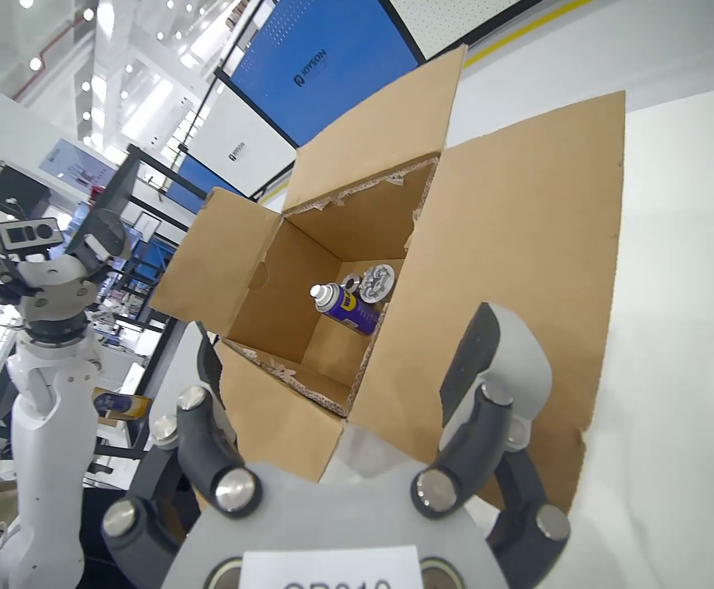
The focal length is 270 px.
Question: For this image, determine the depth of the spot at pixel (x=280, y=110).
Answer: 2.597 metres

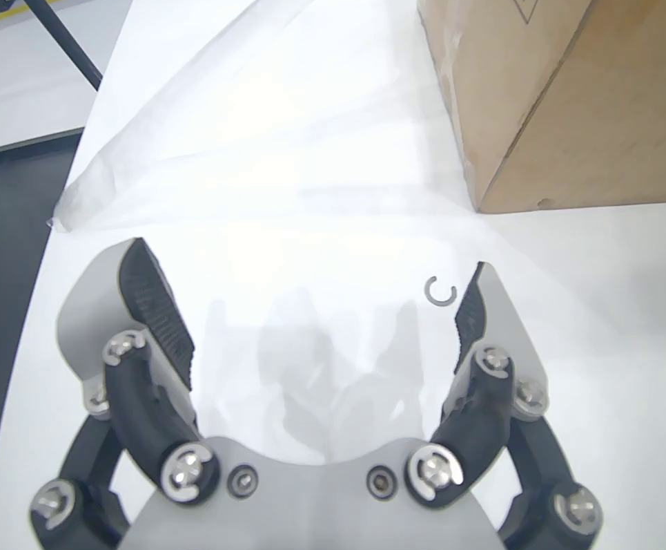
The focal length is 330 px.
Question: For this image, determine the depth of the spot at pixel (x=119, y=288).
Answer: 0.079 metres

